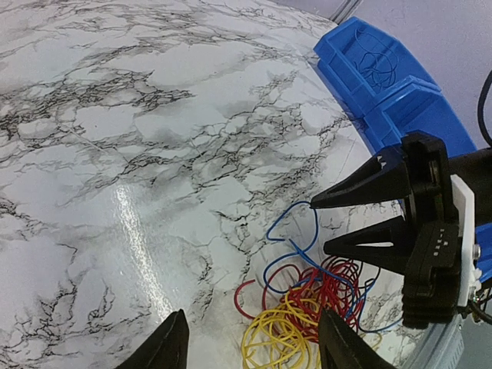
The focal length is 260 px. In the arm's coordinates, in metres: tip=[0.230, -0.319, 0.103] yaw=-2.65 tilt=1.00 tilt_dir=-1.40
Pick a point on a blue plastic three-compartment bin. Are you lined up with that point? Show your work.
Blue plastic three-compartment bin: at (371, 98)
Where the gripper would land if it went straight down: (196, 320)
Offset right in the image ≈ 0.217 m
Offset up in the image ≈ 0.281 m
Image right, in the arm's axes = (cos(yaw), sin(yaw)) = (cos(-2.65), sin(-2.65)) = (-0.882, -0.472)
Image up, in the arm's axes = (-sin(yaw), cos(yaw)) = (0.472, -0.882)
Move = offset right × image right + offset up × image up = 0.217 × (-0.882, -0.472) + 0.281 × (0.472, -0.882) = (-0.059, -0.350) m
New position = tip + move = (0.230, -0.319) + (-0.059, -0.350) = (0.171, -0.669) m
Length of the move = √((-0.059)² + (-0.350)²) = 0.355 m
Lined up (within 0.02 m)? 0.355 ≥ 0.02, so no
